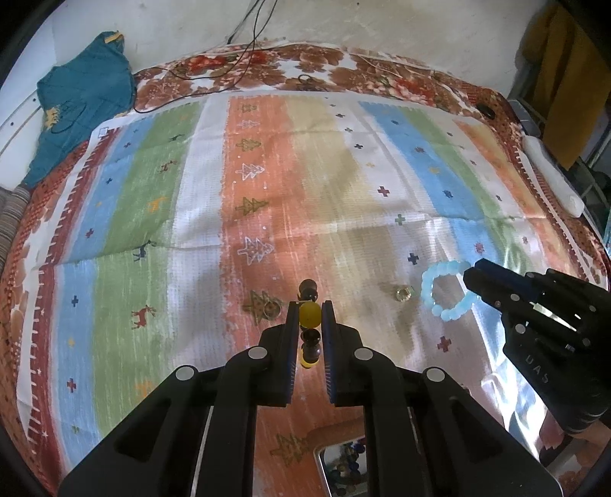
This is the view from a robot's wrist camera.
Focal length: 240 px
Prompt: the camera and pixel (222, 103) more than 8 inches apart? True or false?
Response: true

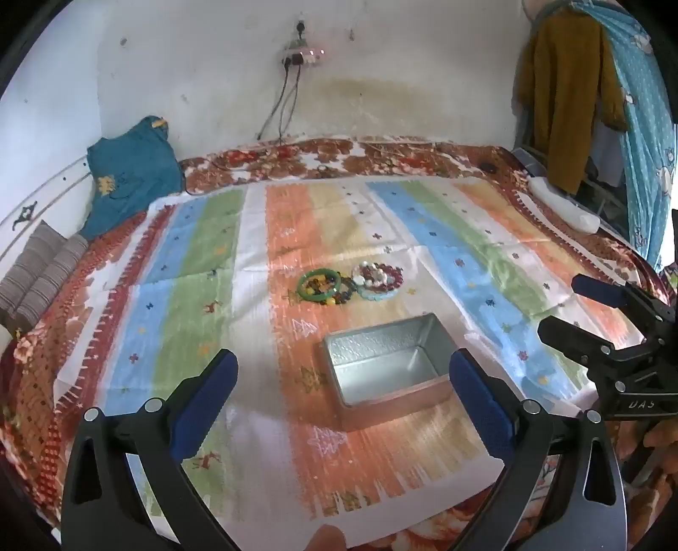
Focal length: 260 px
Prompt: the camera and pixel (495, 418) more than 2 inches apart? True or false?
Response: true

